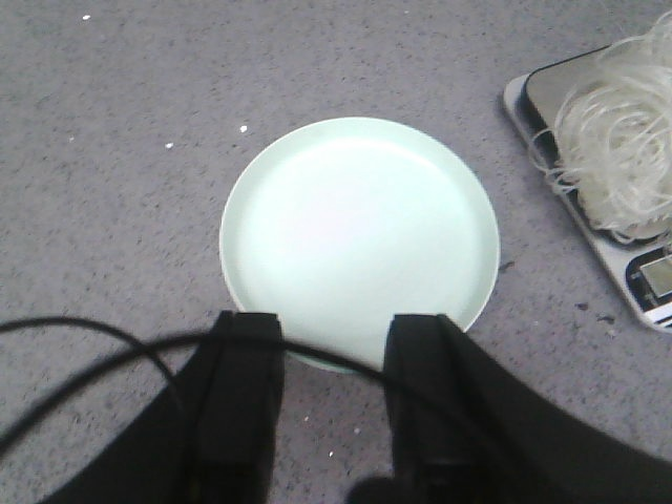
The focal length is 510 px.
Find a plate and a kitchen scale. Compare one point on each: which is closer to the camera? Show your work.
Plate: pixel (358, 223), depth ~ 36.2 cm
Kitchen scale: pixel (637, 267), depth ~ 32.8 cm
Depths: 32.8 < 36.2
Answer: kitchen scale
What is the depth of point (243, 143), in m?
0.392
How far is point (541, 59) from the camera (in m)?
0.422
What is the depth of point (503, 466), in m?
0.071
